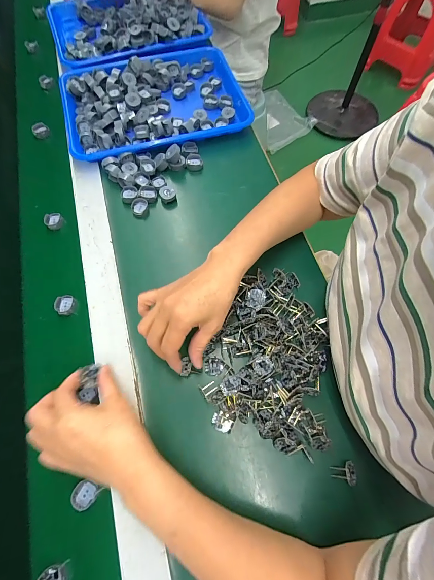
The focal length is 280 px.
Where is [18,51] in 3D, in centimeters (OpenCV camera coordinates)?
(-44.6, -53.5, 63.5)

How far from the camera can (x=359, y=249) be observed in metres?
0.338

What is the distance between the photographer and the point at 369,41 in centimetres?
126.6

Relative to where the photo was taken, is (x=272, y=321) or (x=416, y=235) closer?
(x=416, y=235)

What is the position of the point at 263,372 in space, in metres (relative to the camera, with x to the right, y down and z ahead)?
(0.057, 0.101, 0.346)

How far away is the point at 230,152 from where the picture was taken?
1.729 feet

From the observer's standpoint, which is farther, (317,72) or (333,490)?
(317,72)

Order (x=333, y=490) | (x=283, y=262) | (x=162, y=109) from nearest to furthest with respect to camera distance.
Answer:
1. (x=333, y=490)
2. (x=283, y=262)
3. (x=162, y=109)

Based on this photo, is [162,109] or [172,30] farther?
[172,30]

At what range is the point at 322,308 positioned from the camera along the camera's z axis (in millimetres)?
485

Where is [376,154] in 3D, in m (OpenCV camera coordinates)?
(0.173, -0.147, 0.308)

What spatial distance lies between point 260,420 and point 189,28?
0.772 m

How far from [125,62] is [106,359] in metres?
0.583

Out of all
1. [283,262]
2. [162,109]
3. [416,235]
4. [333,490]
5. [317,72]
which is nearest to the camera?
[416,235]

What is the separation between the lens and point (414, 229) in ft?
0.879

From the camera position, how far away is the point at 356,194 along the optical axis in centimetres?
34.2

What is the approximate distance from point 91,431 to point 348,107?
1864mm

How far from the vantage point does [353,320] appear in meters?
0.320

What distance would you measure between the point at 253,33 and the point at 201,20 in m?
0.255

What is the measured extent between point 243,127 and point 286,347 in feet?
1.324

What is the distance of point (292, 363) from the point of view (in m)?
0.356

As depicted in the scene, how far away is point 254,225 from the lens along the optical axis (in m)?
0.352

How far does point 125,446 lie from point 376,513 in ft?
0.888
